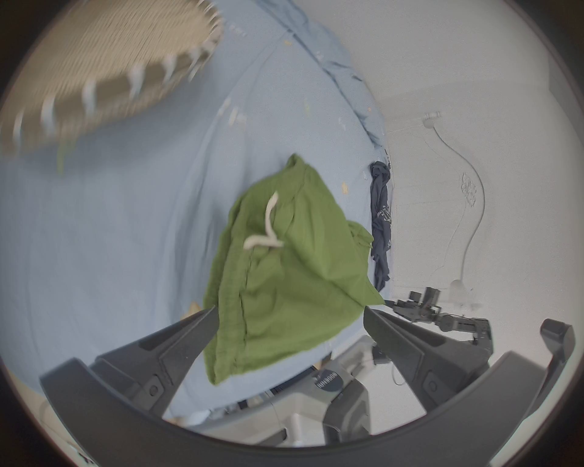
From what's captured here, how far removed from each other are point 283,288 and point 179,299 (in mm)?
115

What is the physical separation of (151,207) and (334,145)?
0.417m

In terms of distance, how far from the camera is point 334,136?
384 mm

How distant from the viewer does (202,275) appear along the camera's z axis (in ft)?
0.477

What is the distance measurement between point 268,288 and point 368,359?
1.850 feet

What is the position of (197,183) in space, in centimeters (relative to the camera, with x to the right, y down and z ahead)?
(-9.7, -5.2, 14.3)

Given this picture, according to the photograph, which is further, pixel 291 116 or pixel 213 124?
pixel 291 116

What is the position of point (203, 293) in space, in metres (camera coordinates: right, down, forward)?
(-0.091, 0.062, 0.145)

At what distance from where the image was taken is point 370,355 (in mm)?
448

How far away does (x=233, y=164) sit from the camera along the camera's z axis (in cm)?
17.4

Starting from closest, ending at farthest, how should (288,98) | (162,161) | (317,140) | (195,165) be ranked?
(162,161)
(195,165)
(288,98)
(317,140)

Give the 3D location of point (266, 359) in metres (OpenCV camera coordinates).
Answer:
(-0.033, 0.164, 0.172)

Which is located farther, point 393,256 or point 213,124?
point 393,256

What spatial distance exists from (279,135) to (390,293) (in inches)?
41.22

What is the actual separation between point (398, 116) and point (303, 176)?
162.8 centimetres

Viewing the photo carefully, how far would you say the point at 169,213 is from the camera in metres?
0.123

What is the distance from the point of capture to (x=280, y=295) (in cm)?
18.4

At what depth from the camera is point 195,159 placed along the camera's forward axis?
139 mm

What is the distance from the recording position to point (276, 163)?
225 millimetres

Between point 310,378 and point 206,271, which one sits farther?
point 310,378

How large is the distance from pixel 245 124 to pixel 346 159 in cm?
34.6

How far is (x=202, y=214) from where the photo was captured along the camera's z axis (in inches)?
5.83

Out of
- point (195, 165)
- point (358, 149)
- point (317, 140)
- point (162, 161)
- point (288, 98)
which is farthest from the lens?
point (358, 149)
